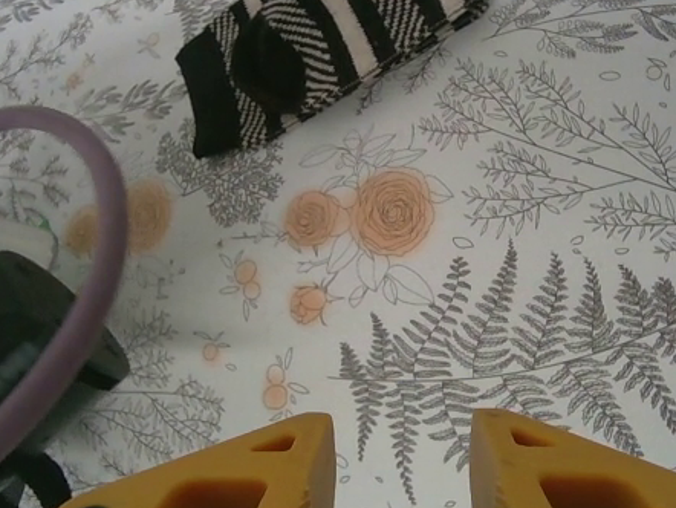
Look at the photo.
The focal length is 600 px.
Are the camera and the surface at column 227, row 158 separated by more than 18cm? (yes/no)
yes

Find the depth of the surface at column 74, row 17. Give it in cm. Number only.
39.2

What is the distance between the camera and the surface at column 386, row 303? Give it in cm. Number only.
26.2

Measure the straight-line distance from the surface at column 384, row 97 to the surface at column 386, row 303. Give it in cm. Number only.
9.6

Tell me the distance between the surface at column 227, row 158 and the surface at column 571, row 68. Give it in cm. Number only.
17.4

